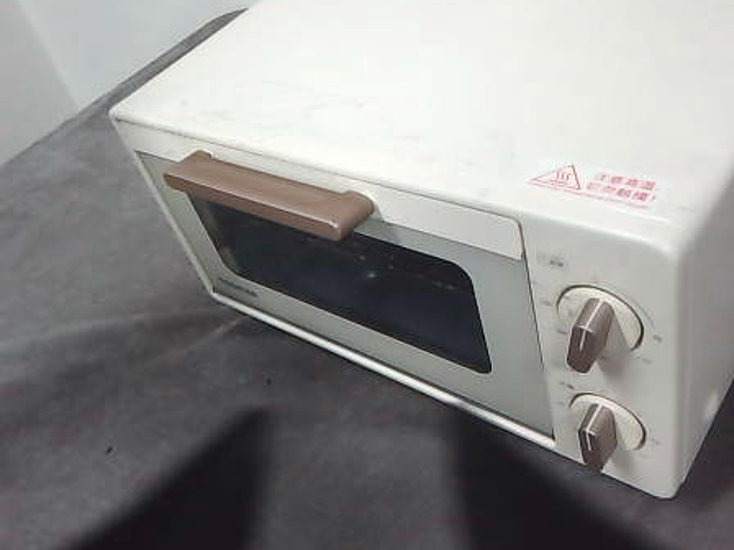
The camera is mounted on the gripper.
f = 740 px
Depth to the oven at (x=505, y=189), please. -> 0.312m
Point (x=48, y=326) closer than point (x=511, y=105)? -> no
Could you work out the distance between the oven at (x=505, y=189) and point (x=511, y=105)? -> 0.064m
